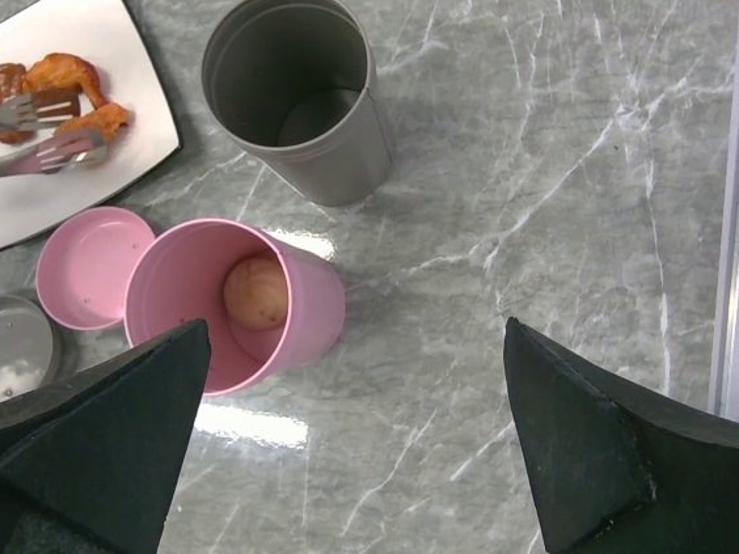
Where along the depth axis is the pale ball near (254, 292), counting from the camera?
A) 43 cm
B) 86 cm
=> A
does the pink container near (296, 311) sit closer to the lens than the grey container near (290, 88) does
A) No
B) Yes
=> B
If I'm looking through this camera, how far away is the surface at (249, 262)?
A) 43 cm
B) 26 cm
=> A
